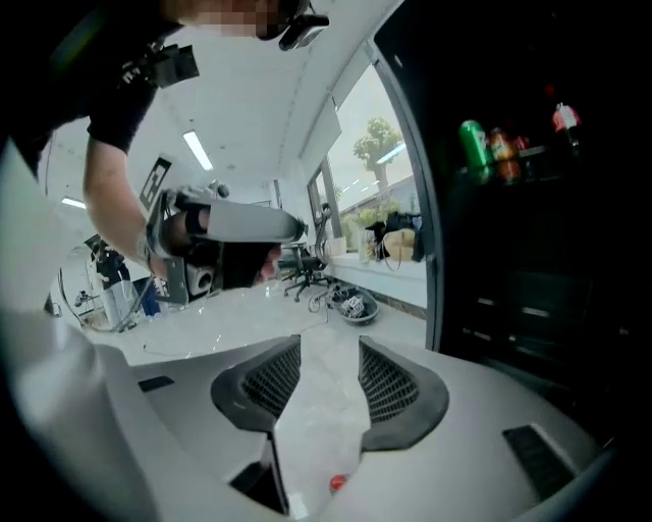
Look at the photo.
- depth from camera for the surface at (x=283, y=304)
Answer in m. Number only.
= 1.734
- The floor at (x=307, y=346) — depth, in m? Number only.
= 0.938
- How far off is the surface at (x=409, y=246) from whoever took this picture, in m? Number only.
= 0.949
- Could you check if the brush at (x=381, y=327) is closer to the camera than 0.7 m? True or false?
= Not in view.
